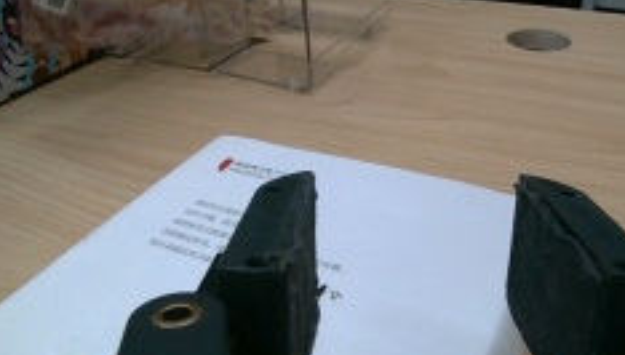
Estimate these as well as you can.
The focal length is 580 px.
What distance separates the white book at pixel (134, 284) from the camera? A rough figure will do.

approx. 19 centimetres

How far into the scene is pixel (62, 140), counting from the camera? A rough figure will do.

approx. 36 centimetres

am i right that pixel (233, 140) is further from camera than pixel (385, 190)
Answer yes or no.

yes

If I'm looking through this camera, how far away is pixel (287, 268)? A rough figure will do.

approx. 8 centimetres

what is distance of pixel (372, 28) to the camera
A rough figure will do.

approx. 46 centimetres

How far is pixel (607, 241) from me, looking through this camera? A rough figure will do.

approx. 7 centimetres

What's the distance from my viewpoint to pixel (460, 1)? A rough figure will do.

approx. 54 centimetres

